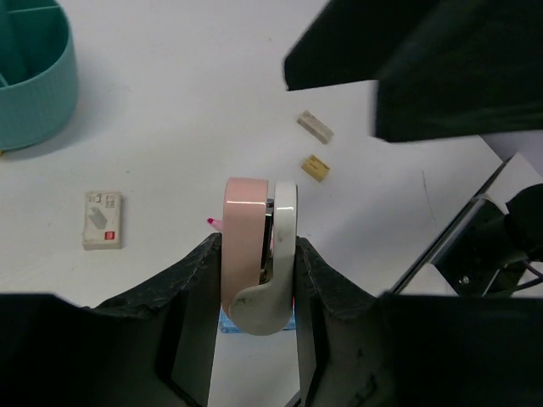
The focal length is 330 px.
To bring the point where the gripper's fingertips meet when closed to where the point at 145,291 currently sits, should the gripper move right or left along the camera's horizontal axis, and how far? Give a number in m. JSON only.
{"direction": "left", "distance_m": 0.026}

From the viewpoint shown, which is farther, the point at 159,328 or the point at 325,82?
the point at 325,82

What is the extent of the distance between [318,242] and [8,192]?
1.037 feet

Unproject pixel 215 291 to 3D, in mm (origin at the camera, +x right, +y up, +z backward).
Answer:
(-21, -32, -125)

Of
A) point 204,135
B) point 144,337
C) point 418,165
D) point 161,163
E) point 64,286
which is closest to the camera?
point 144,337

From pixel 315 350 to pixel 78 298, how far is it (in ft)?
0.92

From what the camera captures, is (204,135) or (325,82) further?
(204,135)

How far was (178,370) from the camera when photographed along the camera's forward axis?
0.08 metres

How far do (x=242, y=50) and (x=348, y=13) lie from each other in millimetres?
418

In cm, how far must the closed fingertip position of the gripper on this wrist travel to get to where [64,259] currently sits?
23.0

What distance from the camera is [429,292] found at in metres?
0.42

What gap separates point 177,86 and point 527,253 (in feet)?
1.62

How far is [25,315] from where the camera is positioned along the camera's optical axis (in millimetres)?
34

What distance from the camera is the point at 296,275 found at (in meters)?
0.12

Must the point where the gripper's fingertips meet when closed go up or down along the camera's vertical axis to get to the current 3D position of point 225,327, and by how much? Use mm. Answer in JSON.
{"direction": "down", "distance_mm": 96}

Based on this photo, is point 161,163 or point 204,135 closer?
point 161,163

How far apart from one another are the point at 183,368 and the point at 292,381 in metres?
0.27

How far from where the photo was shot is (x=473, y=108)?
0.211ft

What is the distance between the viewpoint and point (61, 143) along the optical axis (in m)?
0.34

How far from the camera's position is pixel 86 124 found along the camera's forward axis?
356 mm

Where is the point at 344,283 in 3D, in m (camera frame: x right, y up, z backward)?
(0.020, -0.021, -0.091)

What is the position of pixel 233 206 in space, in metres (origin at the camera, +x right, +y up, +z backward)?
(-0.014, 0.000, -0.122)

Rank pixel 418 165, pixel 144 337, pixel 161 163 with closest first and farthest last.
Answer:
pixel 144 337
pixel 161 163
pixel 418 165

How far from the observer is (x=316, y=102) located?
50.8 centimetres

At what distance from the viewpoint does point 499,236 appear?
0.44 m

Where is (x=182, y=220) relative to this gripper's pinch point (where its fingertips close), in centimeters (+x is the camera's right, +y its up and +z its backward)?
(-8.7, 0.2, -19.9)

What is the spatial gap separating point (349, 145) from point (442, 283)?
0.748ft
